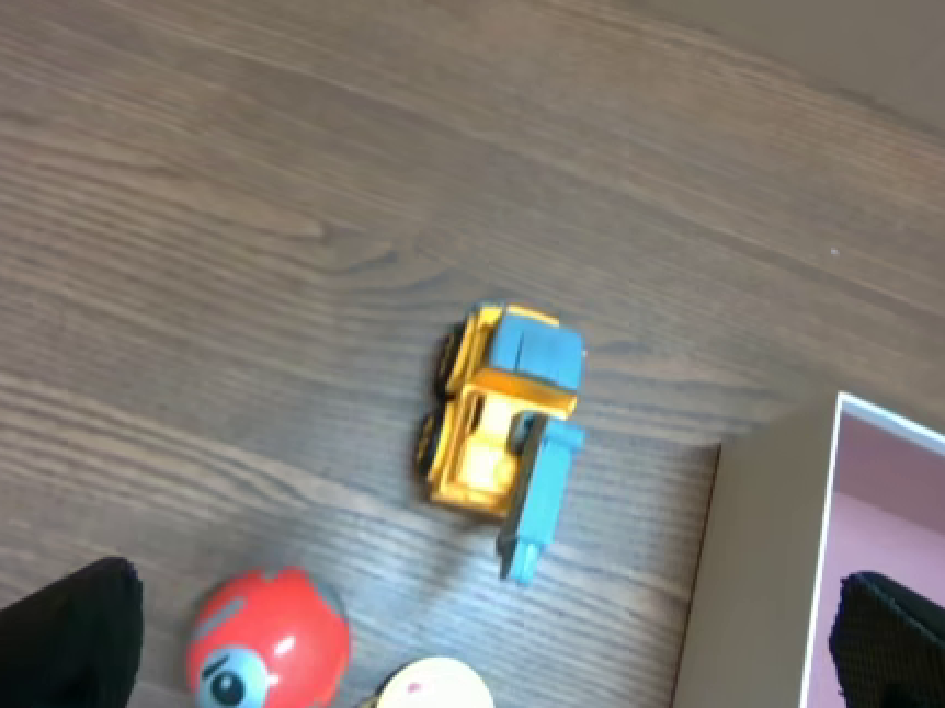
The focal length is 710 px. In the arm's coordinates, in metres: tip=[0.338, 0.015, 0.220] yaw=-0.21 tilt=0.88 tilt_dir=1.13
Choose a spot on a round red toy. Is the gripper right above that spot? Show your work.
Round red toy: at (272, 638)
Where the gripper would land: (353, 622)
Offset right in the picture ≈ -0.027 m
Offset up in the picture ≈ -0.006 m
Picture right, in the arm's axes = (cos(yaw), sin(yaw)) = (cos(-0.21), sin(-0.21)) = (0.978, -0.208)
Picture up, in the arm's axes = (-sin(yaw), cos(yaw)) = (0.208, 0.978)
Move = offset right * picture right + offset up * picture up = -0.027 * (0.978, -0.208) + (-0.006) * (0.208, 0.978) = (-0.028, 0.000) m
Goal = tip + move = (0.338, 0.015) + (-0.028, 0.000) = (0.310, 0.015) m
Distance to move = sqrt((-0.028)^2 + 0.000^2) = 0.028 m
Lined up (within 0.02 m)? 0.028 >= 0.02, so no
